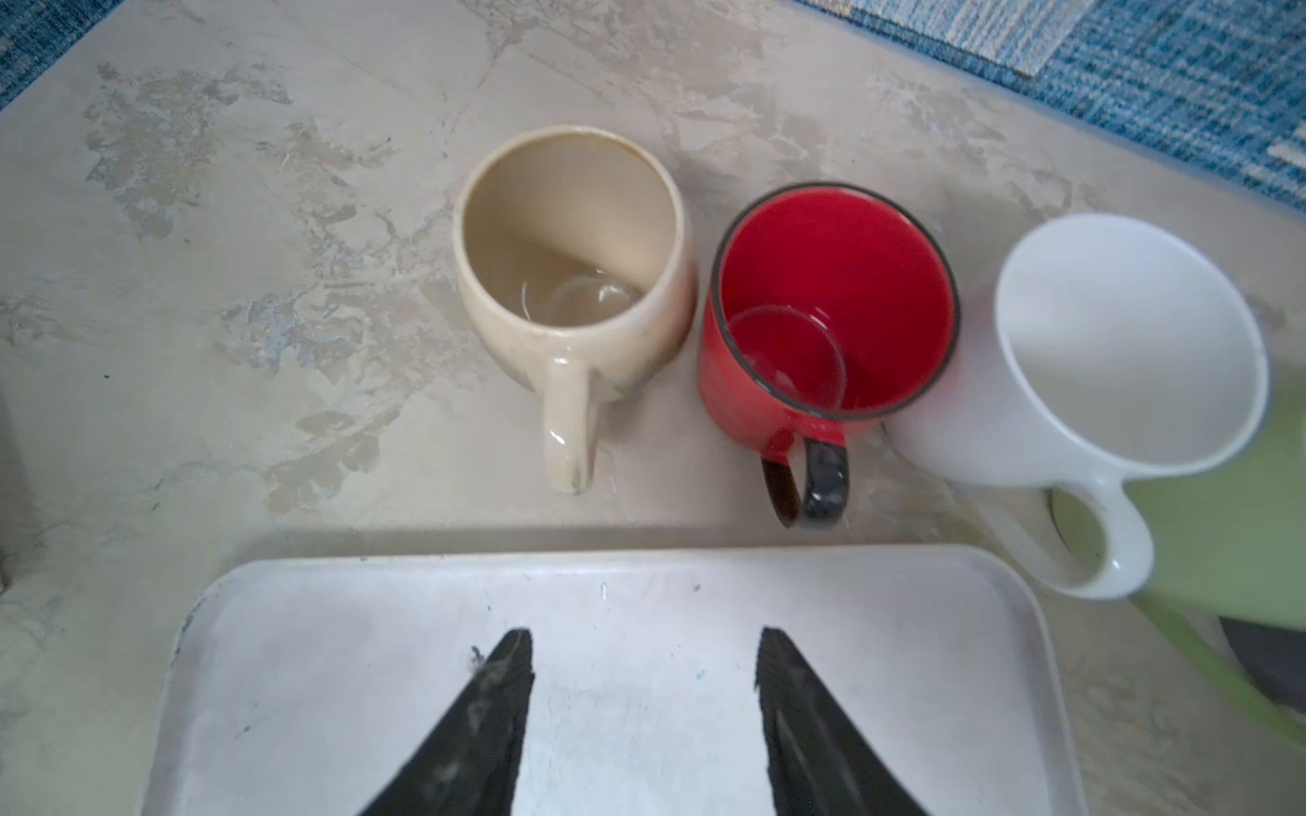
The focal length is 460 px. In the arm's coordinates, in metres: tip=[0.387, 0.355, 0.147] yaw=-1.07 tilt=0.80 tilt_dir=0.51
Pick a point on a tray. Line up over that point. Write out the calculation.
Tray: pixel (324, 650)
Going straight down, the gripper lands at: (641, 613)
Gap right in the picture ≈ -0.145 m
Gap up in the picture ≈ -0.014 m
Picture right, in the arm's axes = (cos(yaw), sin(yaw)) = (cos(-1.07), sin(-1.07)) = (0.480, -0.877)
Picture up, in the arm's axes = (-sin(yaw), cos(yaw)) = (0.877, 0.480)
Move = gap right · picture right + gap up · picture up = -0.145 · (0.480, -0.877) + (-0.014) · (0.877, 0.480) = (-0.082, 0.120) m
Target = tip + move = (0.387, 0.355) + (-0.082, 0.120) = (0.305, 0.475) m
Distance to move = √((-0.082)² + 0.120²) = 0.145 m
Lined up already (within 0.02 m)? 0.145 ≥ 0.02, so no
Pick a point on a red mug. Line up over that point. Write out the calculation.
Red mug: pixel (832, 318)
Going straight down, the gripper lands at: (641, 613)
Gap right in the picture ≈ 0.097 m
Gap up in the picture ≈ 0.131 m
Picture right, in the arm's axes = (cos(yaw), sin(yaw)) = (cos(-1.07), sin(-1.07)) = (0.480, -0.877)
Picture up, in the arm's axes = (-sin(yaw), cos(yaw)) = (0.877, 0.480)
Move = gap right · picture right + gap up · picture up = 0.097 · (0.480, -0.877) + 0.131 · (0.877, 0.480) = (0.161, -0.022) m
Target = tip + move = (0.387, 0.355) + (0.161, -0.022) = (0.548, 0.333) m
Distance to move = √(0.161² + (-0.022)²) = 0.162 m
Lined up already (within 0.02 m)? 0.162 ≥ 0.02, so no
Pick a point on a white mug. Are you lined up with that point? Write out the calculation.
White mug: pixel (1104, 381)
Going straight down, the gripper lands at: (641, 613)
Gap right in the picture ≈ 0.183 m
Gap up in the picture ≈ 0.083 m
Picture right, in the arm's axes = (cos(yaw), sin(yaw)) = (cos(-1.07), sin(-1.07)) = (0.480, -0.877)
Picture up, in the arm's axes = (-sin(yaw), cos(yaw)) = (0.877, 0.480)
Move = gap right · picture right + gap up · picture up = 0.183 · (0.480, -0.877) + 0.083 · (0.877, 0.480) = (0.161, -0.121) m
Target = tip + move = (0.387, 0.355) + (0.161, -0.121) = (0.548, 0.234) m
Distance to move = √(0.161² + (-0.121)²) = 0.201 m
Lined up (within 0.02 m)? 0.201 ≥ 0.02, so no
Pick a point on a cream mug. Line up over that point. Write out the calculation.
Cream mug: pixel (541, 191)
Going straight down, the gripper lands at: (641, 613)
Gap right in the picture ≈ -0.043 m
Gap up in the picture ≈ 0.161 m
Picture right, in the arm's axes = (cos(yaw), sin(yaw)) = (cos(-1.07), sin(-1.07)) = (0.480, -0.877)
Picture up, in the arm's axes = (-sin(yaw), cos(yaw)) = (0.877, 0.480)
Move = gap right · picture right + gap up · picture up = -0.043 · (0.480, -0.877) + 0.161 · (0.877, 0.480) = (0.121, 0.115) m
Target = tip + move = (0.387, 0.355) + (0.121, 0.115) = (0.508, 0.470) m
Distance to move = √(0.121² + 0.115²) = 0.167 m
Lined up already (within 0.02 m)? 0.167 ≥ 0.02, so no
